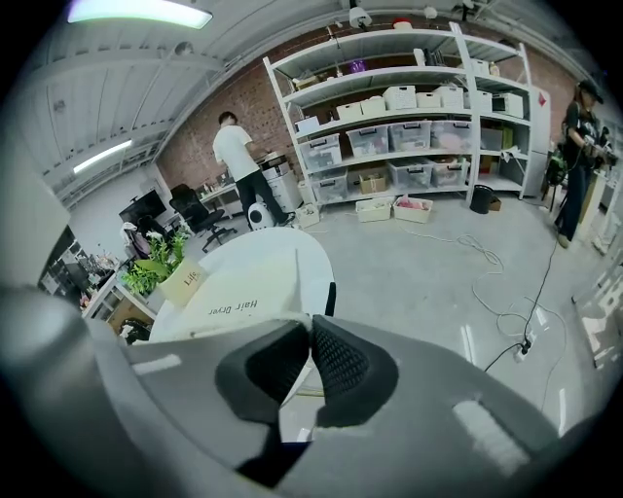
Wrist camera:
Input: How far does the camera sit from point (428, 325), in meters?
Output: Approximately 0.591 meters.
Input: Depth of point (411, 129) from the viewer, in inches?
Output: Approximately 40.2 inches.
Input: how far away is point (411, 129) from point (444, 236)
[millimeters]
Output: Approximately 1030 millimeters.
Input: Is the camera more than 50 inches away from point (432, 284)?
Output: No.
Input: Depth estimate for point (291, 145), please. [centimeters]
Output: Approximately 201.4 centimeters.
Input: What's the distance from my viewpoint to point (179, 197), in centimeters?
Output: Approximately 182.6 centimeters.
